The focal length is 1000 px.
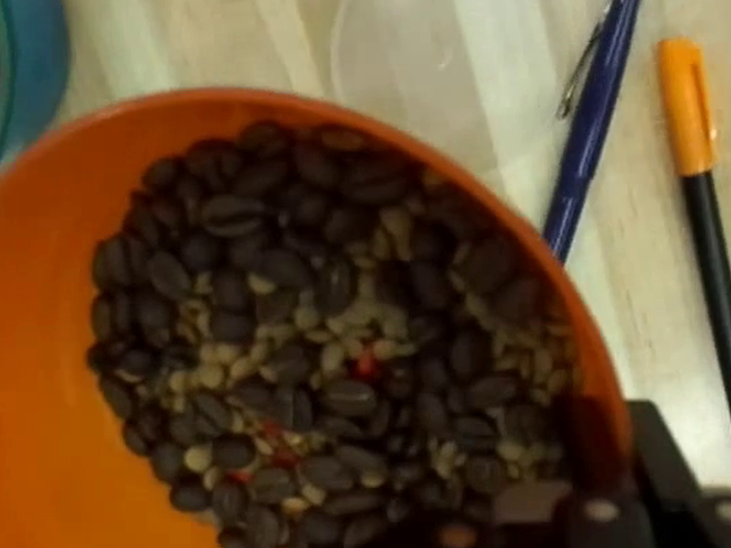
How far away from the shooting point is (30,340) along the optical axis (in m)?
0.198

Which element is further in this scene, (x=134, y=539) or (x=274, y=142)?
(x=134, y=539)

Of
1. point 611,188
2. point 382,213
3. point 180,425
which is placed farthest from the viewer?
point 611,188

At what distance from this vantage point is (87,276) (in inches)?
7.91

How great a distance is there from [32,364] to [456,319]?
0.084 meters

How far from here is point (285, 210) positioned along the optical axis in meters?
0.182

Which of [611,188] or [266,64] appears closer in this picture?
[611,188]

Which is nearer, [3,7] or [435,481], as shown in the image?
[435,481]

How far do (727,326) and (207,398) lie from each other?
0.192 meters

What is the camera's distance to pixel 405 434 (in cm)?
18.6

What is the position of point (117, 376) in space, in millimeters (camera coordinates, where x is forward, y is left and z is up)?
(202, 49, -21)

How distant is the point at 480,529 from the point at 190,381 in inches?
3.66

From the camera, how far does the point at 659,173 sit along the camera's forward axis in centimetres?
32.3

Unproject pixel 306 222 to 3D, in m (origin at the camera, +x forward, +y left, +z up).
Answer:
(0.180, 0.010, 0.009)

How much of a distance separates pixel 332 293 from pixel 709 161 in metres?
0.175

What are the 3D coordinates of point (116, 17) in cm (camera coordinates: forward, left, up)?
(37.4, 8.8, 9.1)

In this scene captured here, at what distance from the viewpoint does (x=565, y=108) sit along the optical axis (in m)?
0.325

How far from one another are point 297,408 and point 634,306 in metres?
0.182

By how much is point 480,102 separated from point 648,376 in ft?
0.361

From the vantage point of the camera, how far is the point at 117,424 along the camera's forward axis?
0.677 feet

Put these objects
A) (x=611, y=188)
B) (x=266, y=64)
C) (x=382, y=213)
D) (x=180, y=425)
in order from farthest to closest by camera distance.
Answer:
1. (x=266, y=64)
2. (x=611, y=188)
3. (x=180, y=425)
4. (x=382, y=213)

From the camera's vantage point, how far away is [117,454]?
206 mm

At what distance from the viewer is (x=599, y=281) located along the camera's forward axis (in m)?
0.338
